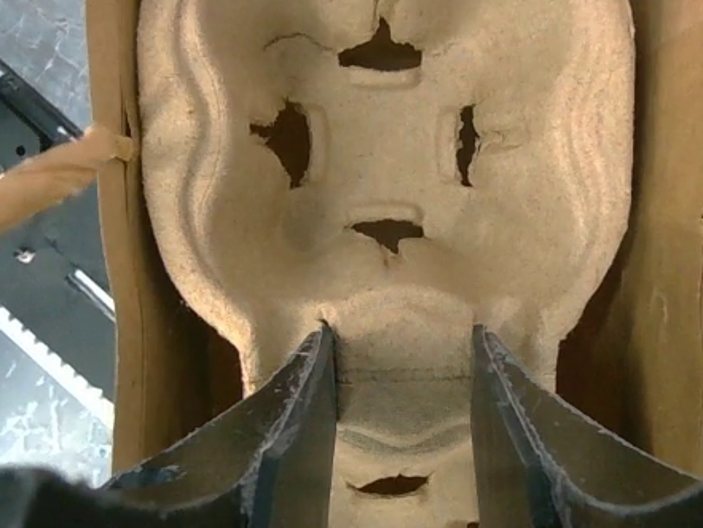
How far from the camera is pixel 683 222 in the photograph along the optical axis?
13.3 centimetres

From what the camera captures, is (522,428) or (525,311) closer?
(522,428)

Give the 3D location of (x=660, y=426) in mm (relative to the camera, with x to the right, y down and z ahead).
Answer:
(67, 35, 144)

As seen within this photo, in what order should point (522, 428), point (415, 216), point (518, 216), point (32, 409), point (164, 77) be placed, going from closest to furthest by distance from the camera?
1. point (522, 428)
2. point (164, 77)
3. point (518, 216)
4. point (415, 216)
5. point (32, 409)

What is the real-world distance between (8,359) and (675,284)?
0.43 meters

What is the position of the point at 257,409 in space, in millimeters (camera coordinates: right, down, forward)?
(-13, 21, 101)

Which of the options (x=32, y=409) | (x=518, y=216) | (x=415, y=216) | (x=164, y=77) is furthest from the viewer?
(x=32, y=409)

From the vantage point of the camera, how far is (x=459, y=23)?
164 millimetres

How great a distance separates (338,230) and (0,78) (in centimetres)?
34.7

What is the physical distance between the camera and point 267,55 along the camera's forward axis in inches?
6.61

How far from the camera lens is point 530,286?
15.2cm

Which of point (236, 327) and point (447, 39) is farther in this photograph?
point (447, 39)

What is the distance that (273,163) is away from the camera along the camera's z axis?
0.17 m

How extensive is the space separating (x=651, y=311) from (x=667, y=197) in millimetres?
25

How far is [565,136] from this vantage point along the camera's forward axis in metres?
0.15

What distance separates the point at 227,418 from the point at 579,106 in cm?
10.1

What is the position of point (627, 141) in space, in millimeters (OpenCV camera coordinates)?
(61, -27, 148)

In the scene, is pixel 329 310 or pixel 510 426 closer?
pixel 510 426

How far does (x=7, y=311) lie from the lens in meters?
0.46

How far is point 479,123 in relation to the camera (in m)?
0.18

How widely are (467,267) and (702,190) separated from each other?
57 millimetres

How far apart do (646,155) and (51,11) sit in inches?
15.46

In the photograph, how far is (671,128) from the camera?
0.454 feet
